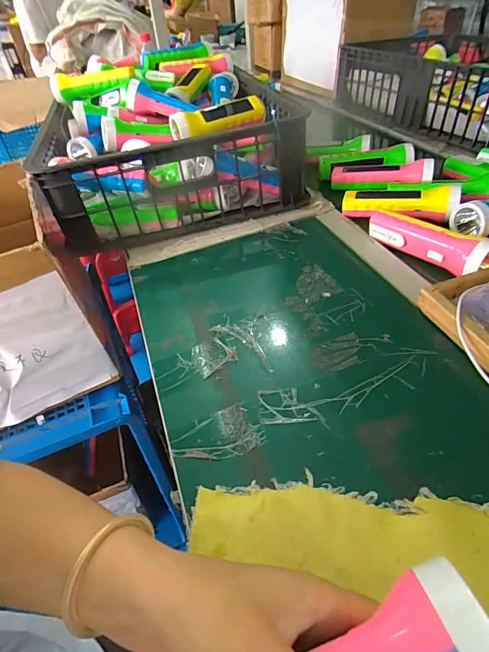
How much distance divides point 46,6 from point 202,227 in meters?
1.799

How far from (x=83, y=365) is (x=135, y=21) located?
4.952 ft

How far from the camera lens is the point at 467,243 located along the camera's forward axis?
0.434 meters

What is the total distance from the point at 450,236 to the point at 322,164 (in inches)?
12.18

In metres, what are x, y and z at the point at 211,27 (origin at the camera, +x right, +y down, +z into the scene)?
(-0.184, -1.678, 2.105)

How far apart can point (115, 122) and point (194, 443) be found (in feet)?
1.798

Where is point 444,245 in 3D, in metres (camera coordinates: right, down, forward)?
(0.244, -0.099, 0.457)

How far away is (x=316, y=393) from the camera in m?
0.350

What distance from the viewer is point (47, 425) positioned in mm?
585

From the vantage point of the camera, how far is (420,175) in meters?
0.599

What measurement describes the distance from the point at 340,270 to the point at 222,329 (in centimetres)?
17.7

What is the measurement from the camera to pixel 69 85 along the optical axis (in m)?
0.743

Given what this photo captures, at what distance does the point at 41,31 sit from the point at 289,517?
2286mm

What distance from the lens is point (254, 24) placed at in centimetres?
128.7

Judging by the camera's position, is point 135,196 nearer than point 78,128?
Yes

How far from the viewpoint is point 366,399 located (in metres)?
0.342

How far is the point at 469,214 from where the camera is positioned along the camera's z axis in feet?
1.663

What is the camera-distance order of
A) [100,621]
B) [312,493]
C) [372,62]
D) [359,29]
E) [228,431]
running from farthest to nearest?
[359,29], [372,62], [228,431], [312,493], [100,621]

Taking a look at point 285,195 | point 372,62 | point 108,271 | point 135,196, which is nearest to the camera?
point 135,196

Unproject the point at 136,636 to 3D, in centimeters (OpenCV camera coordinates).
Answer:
(-4.9, 14.1, 17.1)

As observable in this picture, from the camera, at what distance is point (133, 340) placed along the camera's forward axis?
4.665 feet

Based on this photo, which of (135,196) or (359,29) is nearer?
(135,196)

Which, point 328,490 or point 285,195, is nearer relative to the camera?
point 328,490
